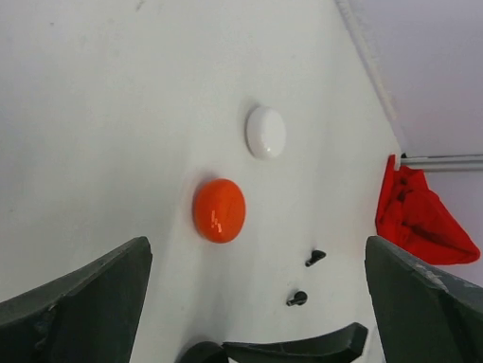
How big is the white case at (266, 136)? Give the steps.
Real size ~ 4.6 cm
Edges: (266, 107), (266, 159)
Size in the image = 159 - 107 = 52 px
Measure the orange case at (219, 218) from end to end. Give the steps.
Real size ~ 4.7 cm
Edges: (219, 178), (219, 243)
Size in the image = 243 - 178 = 65 px
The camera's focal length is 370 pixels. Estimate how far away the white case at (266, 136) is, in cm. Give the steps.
Distance = focal length * real size / size in the image = 370 * 4.6 / 52 = 32.7 cm
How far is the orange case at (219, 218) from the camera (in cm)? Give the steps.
Distance = focal length * real size / size in the image = 370 * 4.7 / 65 = 26.8 cm
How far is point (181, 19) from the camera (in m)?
0.257
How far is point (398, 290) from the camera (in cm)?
11.4
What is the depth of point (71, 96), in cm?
19.0
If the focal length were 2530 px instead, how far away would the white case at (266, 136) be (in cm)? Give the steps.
Distance = focal length * real size / size in the image = 2530 * 4.6 / 52 = 223.8 cm
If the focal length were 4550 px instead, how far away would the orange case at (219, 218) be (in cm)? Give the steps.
Distance = focal length * real size / size in the image = 4550 * 4.7 / 65 = 329.0 cm
